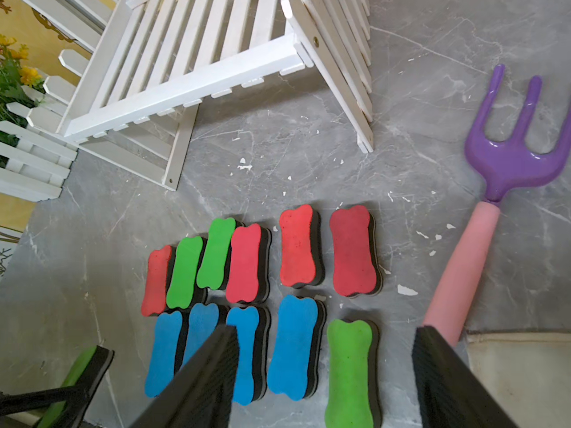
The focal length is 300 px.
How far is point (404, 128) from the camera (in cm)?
30.2
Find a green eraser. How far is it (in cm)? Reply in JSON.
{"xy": [353, 412], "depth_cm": 20.8}
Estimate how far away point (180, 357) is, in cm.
29.2
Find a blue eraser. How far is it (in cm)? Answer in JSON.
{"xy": [291, 367], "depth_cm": 24.0}
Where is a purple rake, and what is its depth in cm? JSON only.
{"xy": [510, 167], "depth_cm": 23.7}
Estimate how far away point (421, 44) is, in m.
0.333
